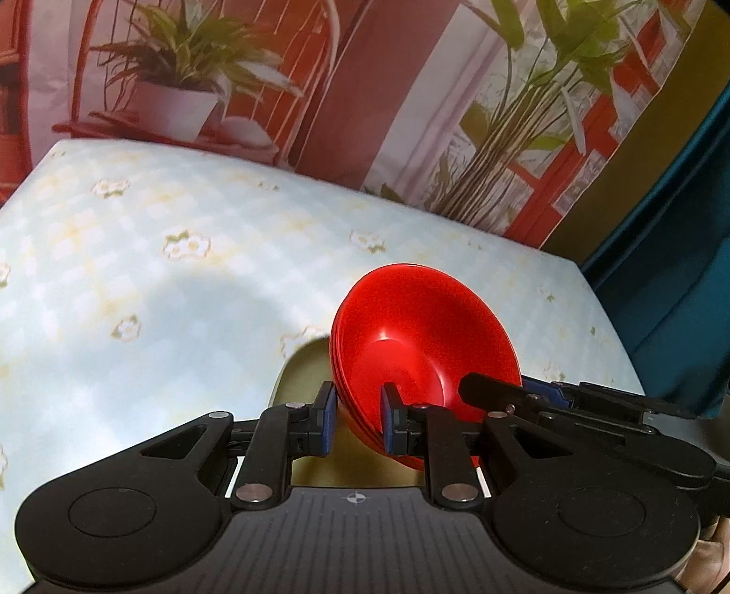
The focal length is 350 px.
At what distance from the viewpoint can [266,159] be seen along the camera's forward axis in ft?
1.69

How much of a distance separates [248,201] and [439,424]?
35.4 centimetres

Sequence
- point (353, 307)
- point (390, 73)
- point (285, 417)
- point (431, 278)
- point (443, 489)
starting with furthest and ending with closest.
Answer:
point (390, 73) → point (431, 278) → point (353, 307) → point (285, 417) → point (443, 489)

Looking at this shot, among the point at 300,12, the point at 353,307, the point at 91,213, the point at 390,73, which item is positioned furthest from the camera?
the point at 390,73

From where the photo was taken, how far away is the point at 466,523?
5.0 cm

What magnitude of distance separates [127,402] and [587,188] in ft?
2.50

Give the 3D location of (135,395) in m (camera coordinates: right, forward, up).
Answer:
(-0.158, 0.197, -0.067)

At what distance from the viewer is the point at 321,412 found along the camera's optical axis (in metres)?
0.11

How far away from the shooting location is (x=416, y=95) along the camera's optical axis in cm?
45.0

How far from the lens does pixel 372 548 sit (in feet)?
0.15

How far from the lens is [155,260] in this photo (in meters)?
0.27

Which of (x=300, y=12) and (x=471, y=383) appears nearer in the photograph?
(x=471, y=383)

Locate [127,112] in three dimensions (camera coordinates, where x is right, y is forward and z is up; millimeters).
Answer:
(-374, 402, 298)

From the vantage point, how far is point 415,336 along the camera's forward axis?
0.731 feet

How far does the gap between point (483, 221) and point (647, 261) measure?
1.290 ft

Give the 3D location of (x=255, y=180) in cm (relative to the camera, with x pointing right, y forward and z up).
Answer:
(-13.7, 40.9, 14.7)

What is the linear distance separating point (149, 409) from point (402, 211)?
0.42 metres

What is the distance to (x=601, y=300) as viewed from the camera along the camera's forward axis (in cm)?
67.4

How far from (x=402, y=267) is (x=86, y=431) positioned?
0.770 feet

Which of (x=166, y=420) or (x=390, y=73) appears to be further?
(x=390, y=73)

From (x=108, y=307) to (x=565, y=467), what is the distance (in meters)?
0.30

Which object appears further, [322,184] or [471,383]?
[322,184]

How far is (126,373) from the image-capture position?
20.3 cm
